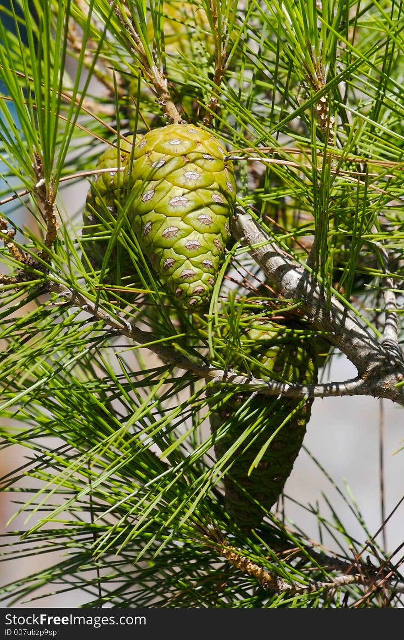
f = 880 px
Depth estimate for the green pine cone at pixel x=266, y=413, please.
404 mm
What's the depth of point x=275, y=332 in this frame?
414 mm
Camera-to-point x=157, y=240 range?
354 mm
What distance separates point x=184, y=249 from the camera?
350 mm
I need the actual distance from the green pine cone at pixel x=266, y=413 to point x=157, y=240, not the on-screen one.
102 mm
